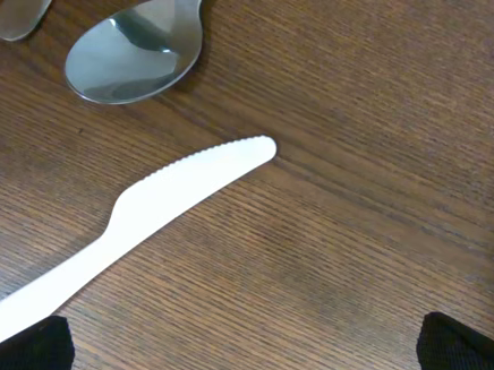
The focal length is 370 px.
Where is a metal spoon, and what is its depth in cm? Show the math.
Pixel: (135, 54)
Endpoints: (66, 76), (200, 31)
Size in the image = sqrt((200 - 66)^2 + (76 - 31)^2) = 141 px
Real size ≈ 6.2 cm
Distance = focal length * real size / size in the image = 370 * 6.2 / 141 = 16.3 cm
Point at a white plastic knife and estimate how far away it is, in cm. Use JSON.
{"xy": [172, 190], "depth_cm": 16.0}
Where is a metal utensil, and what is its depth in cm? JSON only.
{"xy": [16, 17], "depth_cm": 16.6}
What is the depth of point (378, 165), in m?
0.162
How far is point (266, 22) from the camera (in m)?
0.166
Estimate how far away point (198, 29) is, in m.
0.165
